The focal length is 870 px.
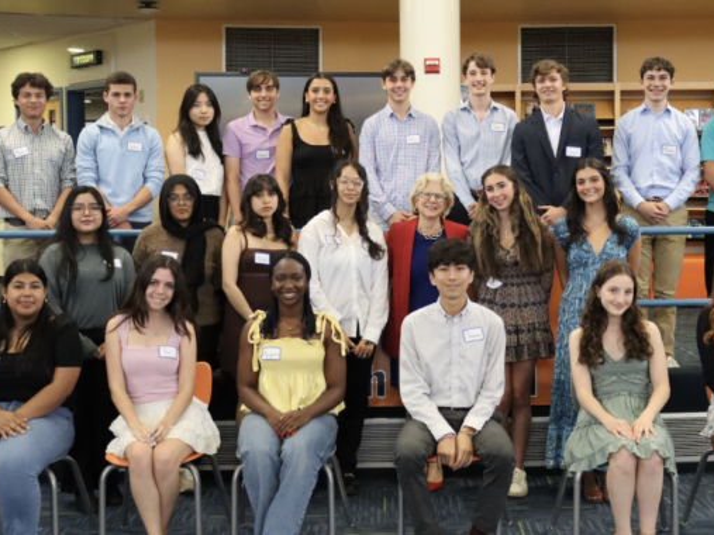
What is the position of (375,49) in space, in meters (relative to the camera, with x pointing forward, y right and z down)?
(8.73, 0.19, -2.19)

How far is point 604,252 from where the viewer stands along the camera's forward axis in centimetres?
340

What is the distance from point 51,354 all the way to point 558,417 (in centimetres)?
199

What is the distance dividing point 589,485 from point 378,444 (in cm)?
93

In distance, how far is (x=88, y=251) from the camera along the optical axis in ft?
11.5

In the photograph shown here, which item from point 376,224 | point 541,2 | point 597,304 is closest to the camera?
point 597,304

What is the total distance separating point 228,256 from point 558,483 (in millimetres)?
1735

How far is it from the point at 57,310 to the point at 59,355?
0.27 meters

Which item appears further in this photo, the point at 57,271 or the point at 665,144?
the point at 665,144

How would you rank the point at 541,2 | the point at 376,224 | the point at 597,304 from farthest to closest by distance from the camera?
1. the point at 541,2
2. the point at 376,224
3. the point at 597,304

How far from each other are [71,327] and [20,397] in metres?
0.30

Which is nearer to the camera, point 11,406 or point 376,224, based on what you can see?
point 11,406

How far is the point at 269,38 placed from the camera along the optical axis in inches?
343

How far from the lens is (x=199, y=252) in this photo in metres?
3.58

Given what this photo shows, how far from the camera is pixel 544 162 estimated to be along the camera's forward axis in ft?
12.9

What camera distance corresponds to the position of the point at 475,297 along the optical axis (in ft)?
11.6

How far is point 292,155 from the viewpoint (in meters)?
4.08

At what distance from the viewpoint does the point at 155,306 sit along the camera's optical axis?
3.18 metres

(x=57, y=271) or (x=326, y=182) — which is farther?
(x=326, y=182)

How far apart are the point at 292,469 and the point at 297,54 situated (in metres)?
6.47

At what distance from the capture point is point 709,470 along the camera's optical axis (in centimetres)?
390

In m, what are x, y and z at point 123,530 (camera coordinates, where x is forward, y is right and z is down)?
(3.39, -0.89, 1.01)

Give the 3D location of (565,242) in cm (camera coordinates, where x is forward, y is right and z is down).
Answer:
(349, 85, -10)
